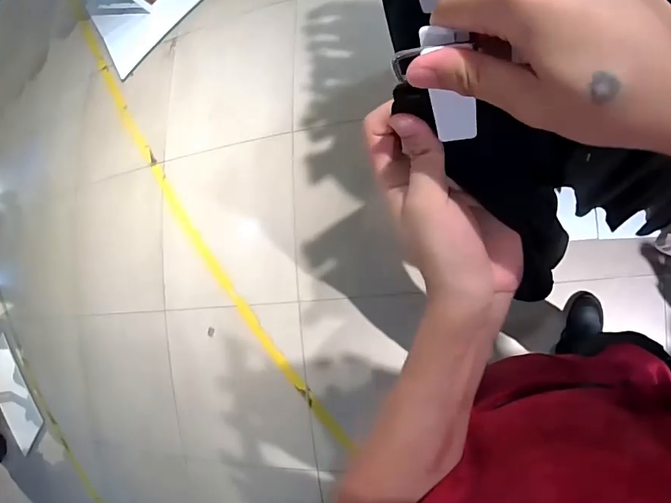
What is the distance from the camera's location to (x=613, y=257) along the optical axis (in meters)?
1.245

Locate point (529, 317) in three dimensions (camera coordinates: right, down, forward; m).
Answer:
(0.580, 0.198, 1.317)

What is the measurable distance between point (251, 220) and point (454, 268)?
4.974ft

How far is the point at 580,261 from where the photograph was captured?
1299 millimetres

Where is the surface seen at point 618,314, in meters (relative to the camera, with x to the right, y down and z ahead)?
(0.868, 0.192, 1.249)

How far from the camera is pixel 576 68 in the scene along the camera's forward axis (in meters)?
0.136

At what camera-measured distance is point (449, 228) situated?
23.2cm

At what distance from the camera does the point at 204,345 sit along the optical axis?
5.686 ft

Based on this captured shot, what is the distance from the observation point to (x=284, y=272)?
163.8 centimetres

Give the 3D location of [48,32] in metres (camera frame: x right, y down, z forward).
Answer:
(-1.869, -1.356, 2.293)

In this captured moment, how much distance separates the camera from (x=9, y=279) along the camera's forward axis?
7.833 feet

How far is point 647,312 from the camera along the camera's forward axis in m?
1.197

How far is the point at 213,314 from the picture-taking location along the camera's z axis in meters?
1.741
